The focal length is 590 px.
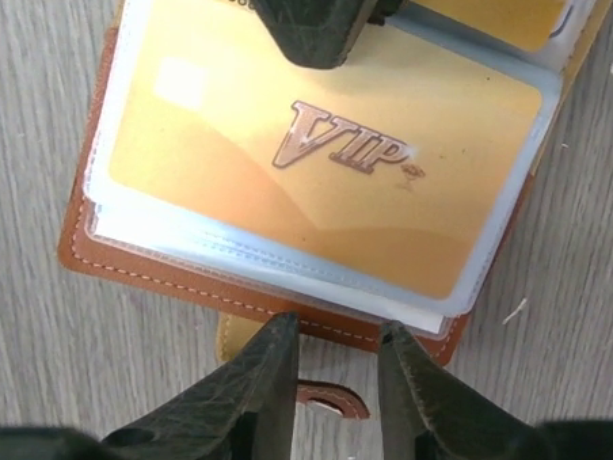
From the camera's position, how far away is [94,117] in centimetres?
13.5

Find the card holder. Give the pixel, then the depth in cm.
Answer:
[132,266], 14.4 cm

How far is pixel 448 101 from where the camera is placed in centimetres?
12.8

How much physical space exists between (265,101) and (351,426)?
0.340 ft

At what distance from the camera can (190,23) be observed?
125 millimetres

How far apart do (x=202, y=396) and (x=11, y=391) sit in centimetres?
11.9

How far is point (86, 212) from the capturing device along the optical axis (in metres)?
0.139

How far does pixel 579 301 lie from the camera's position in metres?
0.157

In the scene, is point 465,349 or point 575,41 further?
point 465,349

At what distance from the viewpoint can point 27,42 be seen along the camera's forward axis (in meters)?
0.145

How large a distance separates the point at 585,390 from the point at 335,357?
75 millimetres

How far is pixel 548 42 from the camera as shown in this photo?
125 mm

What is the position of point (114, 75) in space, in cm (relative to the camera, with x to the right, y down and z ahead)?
(-4.0, -3.3, 12.9)

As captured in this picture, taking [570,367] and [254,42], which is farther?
[570,367]

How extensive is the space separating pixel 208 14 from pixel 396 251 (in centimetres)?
6.6

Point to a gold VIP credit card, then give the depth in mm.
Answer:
[322,171], 132 mm

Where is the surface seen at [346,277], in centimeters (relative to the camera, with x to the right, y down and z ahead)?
(1.0, 1.1, 14.0)

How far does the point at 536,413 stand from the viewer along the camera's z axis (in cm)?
17.1
